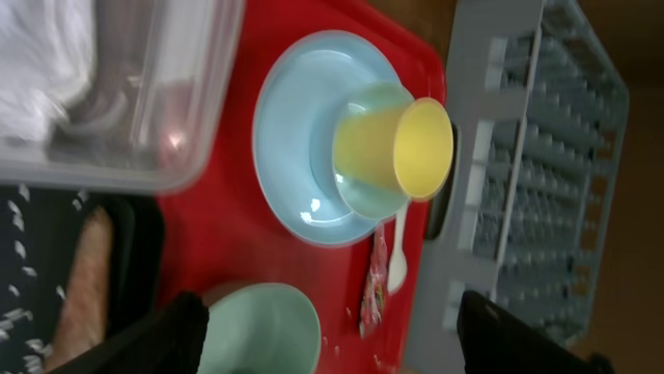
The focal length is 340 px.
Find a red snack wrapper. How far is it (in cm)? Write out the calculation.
Position in the image: (375, 295)
Endpoints: (368, 335), (385, 241)
Size in the image = sqrt((385 - 368)**2 + (335 - 241)**2) = 96 px
Actual size ~ 11.1 cm
Distance from the camera = focal length * actual size / size in the image = 340 * 11.1 / 96 = 39.3 cm
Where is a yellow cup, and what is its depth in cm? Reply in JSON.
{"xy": [392, 141], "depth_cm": 23.2}
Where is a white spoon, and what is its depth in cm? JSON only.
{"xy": [397, 270], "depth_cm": 39.2}
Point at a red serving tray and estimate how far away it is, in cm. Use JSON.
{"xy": [229, 242], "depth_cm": 26.2}
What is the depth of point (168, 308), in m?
0.078
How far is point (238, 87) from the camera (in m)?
0.250
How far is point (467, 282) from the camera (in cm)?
37.9
